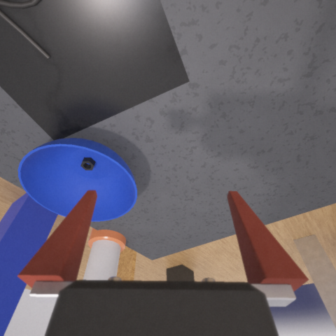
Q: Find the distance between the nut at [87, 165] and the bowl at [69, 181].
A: 51 millimeters.
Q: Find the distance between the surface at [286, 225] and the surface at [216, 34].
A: 2474 millimeters.
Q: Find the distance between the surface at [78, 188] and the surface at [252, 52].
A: 325 millimeters.
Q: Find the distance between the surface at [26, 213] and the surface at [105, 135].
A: 1764 millimeters.
